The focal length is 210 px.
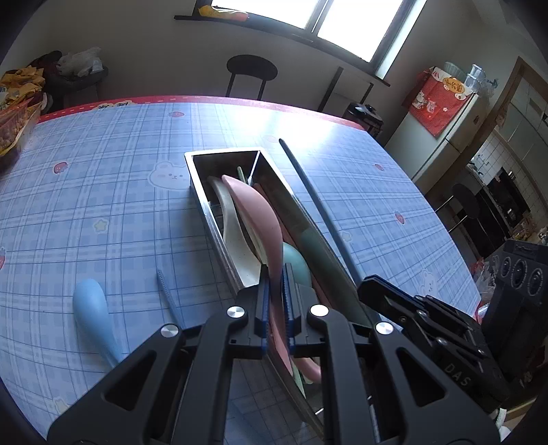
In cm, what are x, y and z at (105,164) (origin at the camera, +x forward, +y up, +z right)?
(20.3, 7.2, -22.0)

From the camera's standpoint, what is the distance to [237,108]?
39.6cm

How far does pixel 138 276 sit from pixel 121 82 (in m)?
1.132

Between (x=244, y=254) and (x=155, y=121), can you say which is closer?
(x=244, y=254)

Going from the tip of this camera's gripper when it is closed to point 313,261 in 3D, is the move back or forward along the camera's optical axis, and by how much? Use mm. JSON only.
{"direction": "forward", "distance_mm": 69}

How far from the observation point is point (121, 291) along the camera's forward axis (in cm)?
13.6

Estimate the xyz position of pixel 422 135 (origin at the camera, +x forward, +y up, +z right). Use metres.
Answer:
(1.316, 0.698, 1.219)

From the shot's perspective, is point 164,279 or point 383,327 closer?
point 383,327

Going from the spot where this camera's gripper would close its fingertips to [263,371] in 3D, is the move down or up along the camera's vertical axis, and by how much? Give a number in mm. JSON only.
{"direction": "down", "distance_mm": 87}

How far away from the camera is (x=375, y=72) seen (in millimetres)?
1267

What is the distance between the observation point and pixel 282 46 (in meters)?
0.887

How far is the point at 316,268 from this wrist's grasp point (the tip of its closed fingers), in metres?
0.080

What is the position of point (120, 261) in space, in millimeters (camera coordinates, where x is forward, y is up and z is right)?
(151, -37, -138)

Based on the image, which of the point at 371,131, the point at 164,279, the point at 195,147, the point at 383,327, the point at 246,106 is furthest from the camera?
the point at 371,131

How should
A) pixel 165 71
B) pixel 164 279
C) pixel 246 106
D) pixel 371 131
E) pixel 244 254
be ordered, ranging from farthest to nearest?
pixel 371 131, pixel 165 71, pixel 246 106, pixel 244 254, pixel 164 279

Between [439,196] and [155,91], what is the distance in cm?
255.9

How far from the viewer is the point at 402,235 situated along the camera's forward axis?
31.2cm

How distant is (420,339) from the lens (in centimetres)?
8.4

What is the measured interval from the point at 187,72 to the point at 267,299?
1.170 meters

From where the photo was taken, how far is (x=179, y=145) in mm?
268

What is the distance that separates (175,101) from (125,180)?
0.248 metres

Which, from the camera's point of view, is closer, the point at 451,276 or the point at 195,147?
the point at 195,147

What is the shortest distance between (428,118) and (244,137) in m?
1.710

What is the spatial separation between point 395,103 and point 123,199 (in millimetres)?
2042

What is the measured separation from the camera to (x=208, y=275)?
0.176 m

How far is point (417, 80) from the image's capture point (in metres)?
1.183

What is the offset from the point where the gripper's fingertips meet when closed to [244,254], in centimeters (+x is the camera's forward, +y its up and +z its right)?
(5.6, 0.4, -2.6)
